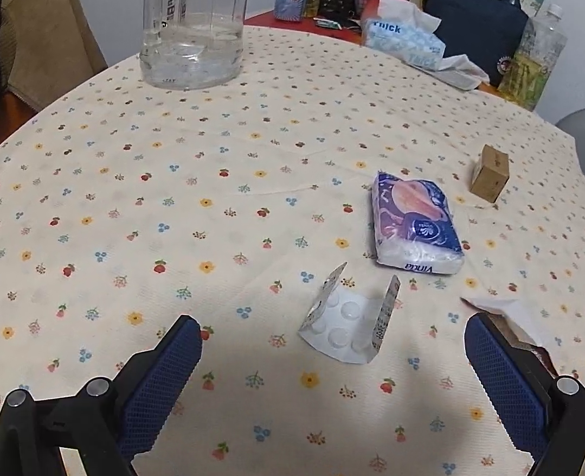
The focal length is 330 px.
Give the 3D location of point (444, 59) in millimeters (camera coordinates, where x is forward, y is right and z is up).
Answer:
(524, 283, 341)

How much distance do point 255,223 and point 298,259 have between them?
0.036m

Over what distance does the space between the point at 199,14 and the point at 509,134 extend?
41.5 centimetres

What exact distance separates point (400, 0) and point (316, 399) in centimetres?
59.2

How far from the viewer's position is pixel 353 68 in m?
0.429

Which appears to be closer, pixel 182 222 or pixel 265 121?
pixel 182 222

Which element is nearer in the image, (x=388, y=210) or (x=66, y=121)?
(x=388, y=210)

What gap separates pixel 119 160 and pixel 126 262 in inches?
3.87

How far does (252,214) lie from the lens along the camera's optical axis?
0.679 feet

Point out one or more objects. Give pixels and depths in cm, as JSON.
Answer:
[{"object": "floral tablecloth", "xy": [113, 213], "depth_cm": 19.2}, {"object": "tissue packet", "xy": [415, 225], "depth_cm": 18.9}]

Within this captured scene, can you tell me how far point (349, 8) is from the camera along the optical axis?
691 mm

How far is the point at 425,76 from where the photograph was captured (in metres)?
0.460

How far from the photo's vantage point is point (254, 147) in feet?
0.837

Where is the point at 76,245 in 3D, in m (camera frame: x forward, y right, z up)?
(0.171, -0.131, -0.006)

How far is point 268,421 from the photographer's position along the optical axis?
0.127 metres

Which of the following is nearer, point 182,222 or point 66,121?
point 182,222

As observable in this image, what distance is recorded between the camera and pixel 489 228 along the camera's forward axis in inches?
9.10

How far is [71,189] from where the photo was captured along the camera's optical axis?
19.9 cm
